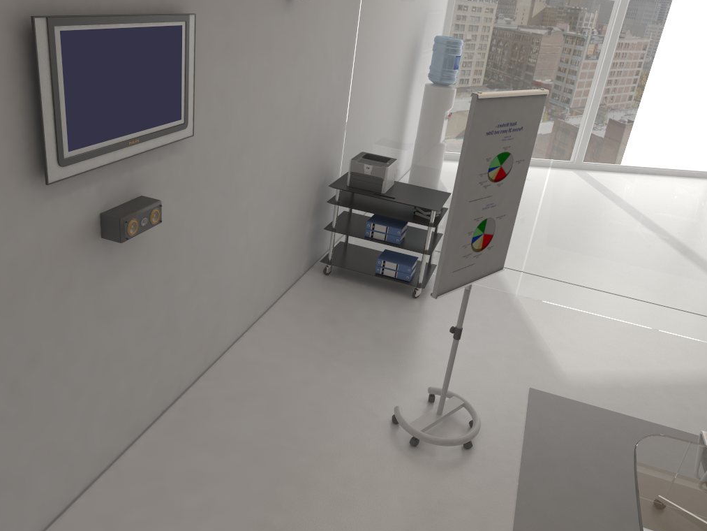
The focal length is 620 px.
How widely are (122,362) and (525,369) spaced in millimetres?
2914

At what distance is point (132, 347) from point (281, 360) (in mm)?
1337

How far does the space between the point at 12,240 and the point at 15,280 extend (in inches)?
6.4

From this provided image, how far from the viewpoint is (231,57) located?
348cm

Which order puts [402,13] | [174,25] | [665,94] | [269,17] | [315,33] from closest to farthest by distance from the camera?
[174,25] < [269,17] < [315,33] < [665,94] < [402,13]

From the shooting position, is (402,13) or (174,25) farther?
(402,13)

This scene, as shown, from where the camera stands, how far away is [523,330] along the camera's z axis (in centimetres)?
522

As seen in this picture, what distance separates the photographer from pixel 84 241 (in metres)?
2.67

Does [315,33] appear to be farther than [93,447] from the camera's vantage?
Yes

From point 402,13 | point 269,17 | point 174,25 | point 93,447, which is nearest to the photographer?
point 174,25

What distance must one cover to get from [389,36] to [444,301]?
235 cm

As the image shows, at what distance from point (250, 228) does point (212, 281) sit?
54 cm

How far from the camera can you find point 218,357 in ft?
14.1

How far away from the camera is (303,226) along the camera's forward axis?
17.5 feet

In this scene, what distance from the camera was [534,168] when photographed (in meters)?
5.36

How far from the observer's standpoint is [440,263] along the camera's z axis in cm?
319

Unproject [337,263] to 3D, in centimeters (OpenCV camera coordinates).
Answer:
(-15, -2, 565)

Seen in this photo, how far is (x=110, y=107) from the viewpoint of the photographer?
2.54 metres

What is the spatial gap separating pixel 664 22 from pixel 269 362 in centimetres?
387

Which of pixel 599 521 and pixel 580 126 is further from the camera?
pixel 580 126

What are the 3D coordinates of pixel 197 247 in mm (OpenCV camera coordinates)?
(-918, -105, 3632)

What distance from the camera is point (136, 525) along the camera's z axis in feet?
9.76

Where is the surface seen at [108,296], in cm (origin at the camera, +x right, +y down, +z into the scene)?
(-116, 15, 293)
